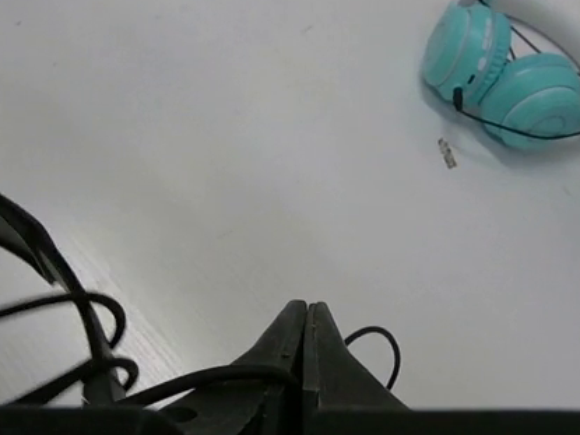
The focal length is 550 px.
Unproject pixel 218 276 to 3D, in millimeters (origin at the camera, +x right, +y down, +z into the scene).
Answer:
(-49, 41, 384)

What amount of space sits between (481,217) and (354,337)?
6.13 inches

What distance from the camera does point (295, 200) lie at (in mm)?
423

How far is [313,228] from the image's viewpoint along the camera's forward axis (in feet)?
1.36

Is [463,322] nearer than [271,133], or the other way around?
[463,322]

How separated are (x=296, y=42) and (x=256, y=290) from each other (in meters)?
0.24

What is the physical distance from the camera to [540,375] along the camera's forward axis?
15.08 inches

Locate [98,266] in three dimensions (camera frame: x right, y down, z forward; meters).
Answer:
(-0.128, 0.033, 0.375)

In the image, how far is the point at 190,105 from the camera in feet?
1.48

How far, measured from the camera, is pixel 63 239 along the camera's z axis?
38.0 cm

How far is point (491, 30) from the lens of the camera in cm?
44.1

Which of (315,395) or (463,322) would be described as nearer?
(315,395)

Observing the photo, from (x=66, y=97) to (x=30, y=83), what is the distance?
0.03m

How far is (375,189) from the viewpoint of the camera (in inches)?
17.32

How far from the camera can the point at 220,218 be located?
40.6cm

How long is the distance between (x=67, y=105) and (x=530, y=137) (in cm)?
37.4

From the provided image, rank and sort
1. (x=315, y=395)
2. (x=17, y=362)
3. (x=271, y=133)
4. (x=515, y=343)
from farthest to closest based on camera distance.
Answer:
(x=271, y=133) > (x=515, y=343) > (x=17, y=362) > (x=315, y=395)
